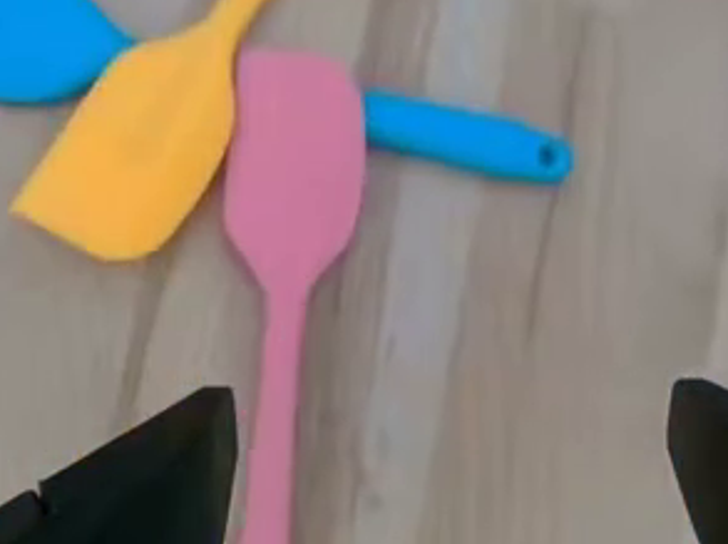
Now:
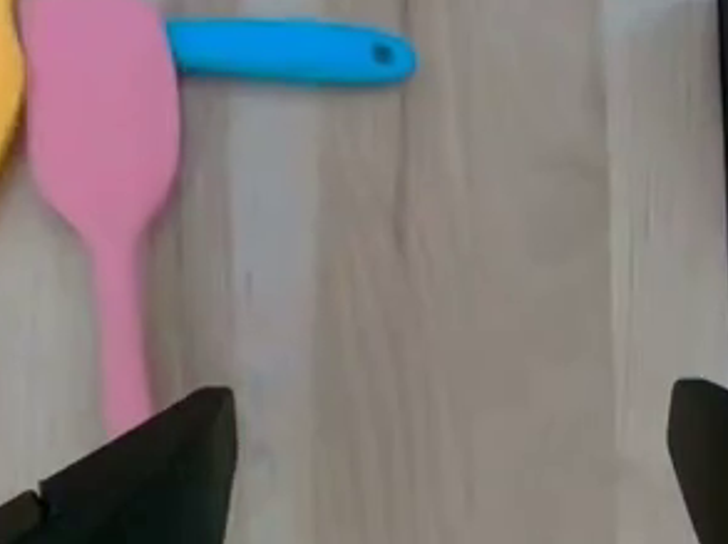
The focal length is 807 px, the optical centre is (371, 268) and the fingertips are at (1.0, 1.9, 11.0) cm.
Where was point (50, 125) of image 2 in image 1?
[247, 173]
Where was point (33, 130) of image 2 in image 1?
[231, 175]
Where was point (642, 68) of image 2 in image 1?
out of view
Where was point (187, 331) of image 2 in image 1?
[330, 381]
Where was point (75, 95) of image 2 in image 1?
[275, 150]
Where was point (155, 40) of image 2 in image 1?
[353, 112]
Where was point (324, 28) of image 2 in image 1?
[498, 123]
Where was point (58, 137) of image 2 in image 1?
[252, 186]
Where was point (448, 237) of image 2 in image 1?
[571, 330]
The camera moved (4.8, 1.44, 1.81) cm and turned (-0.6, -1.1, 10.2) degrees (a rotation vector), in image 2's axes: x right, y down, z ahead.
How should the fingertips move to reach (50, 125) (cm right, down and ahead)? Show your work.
In image 1: (247, 173)
Lens distortion: small
Corrected for the turn = (247, 173) rotated by (0.6, 1.1, -10.2) degrees = (247, 187)
Disparity in x = 247 − 50 = 197 px
Pixels from centre = 247 − 371 = -124 px
Depth = (focal length × move right − pixels from centre × move ahead) ÷ disparity = (807 × 4.8 − (-124) × 1.81) ÷ 197 = (3873.6 − (-224.44)) ÷ 197 = 4098.04 ÷ 197 = 20.8 cm
Right of the camera = (x − centre x) × depth ÷ focal length = (50 − 371) × 20.8 ÷ 807 = -8.3 cm
Down from the camera = (y − centre y) × depth ÷ focal length = (125 − 268) × 20.8 ÷ 807 = -3.7 cm
Offset = (right, down, depth) − fingertips = (-8.3, -3.7, 20.8) − (1.0, 1.9, 11.0) = (-9.3, -5.6, 9.8) cm
Between the fingers? no
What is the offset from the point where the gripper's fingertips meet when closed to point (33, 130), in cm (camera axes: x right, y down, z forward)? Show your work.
In image 1: (231, 175)
Lens distortion: small
Corrected for the turn = (231, 175) rotated by (0.6, 1.1, -10.2) degrees = (232, 192)
Disparity in x = 232 − 33 = 199 px
Pixels from centre = 232 − 371 = -139 px
Depth = (focal length × move right − pixels from centre × move ahead) ÷ disparity = (807 × 4.8 − (-139) × 1.81) ÷ 199 = (3873.6 − (-251.59)) ÷ 199 = 4125.19 ÷ 199 = 20.7 cm
Right of the camera = (x − centre x) × depth ÷ focal length = (33 − 371) × 20.7 ÷ 807 = -8.7 cm
Down from the camera = (y − centre y) × depth ÷ focal length = (130 − 268) × 20.7 ÷ 807 = -3.5 cm
Offset = (right, down, depth) − fingertips = (-8.7, -3.5, 20.7) − (1.0, 1.9, 11.0) = (-9.7, -5.4, 9.7) cm
Between the fingers? no
